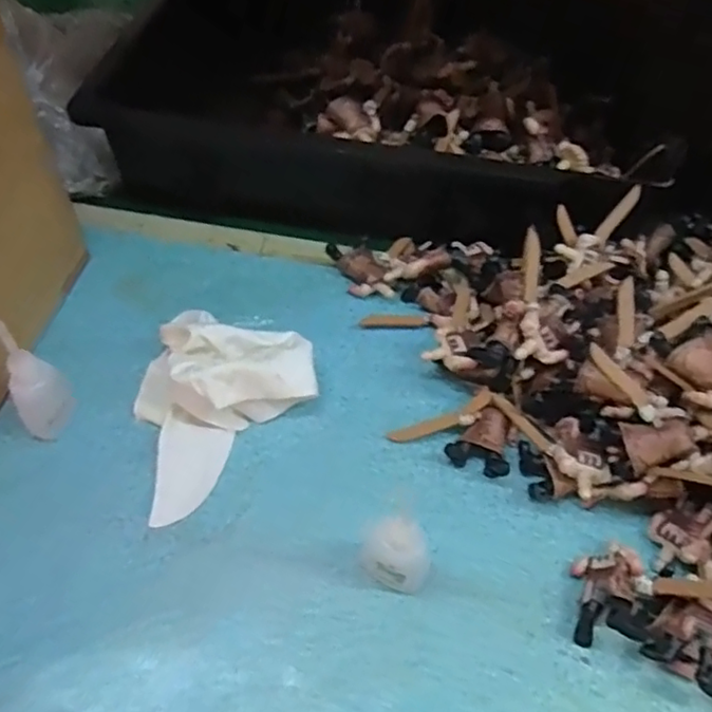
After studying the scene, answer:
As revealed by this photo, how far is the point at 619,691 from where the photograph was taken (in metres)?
0.335

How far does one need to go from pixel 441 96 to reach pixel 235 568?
0.365 meters

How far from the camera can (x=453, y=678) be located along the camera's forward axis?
0.333 m

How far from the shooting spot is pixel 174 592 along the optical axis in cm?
35.6

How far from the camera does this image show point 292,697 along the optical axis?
0.327 m

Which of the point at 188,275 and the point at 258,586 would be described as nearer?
the point at 258,586

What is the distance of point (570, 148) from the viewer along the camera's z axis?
50.3cm

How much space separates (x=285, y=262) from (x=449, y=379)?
16.2 cm

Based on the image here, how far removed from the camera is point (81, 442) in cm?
40.7

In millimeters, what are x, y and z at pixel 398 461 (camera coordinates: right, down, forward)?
(27, 65, 406)

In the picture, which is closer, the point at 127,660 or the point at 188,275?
the point at 127,660

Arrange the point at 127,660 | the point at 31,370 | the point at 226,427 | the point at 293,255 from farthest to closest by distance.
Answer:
the point at 293,255 → the point at 226,427 → the point at 31,370 → the point at 127,660

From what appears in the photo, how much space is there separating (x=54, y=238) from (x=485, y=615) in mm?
352

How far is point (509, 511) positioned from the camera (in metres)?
0.391

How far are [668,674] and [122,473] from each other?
32.3cm

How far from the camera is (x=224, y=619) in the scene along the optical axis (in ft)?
1.146

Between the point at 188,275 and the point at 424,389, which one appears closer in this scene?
the point at 424,389

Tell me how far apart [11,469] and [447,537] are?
0.263m

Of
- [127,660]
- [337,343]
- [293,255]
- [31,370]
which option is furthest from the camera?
[293,255]

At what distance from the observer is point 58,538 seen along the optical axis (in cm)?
36.7

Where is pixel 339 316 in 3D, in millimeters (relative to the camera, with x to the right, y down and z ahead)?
(-12, -28, 470)

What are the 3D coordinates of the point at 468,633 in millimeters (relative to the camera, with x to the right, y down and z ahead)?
(59, 147, 346)

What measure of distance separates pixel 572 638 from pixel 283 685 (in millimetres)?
154
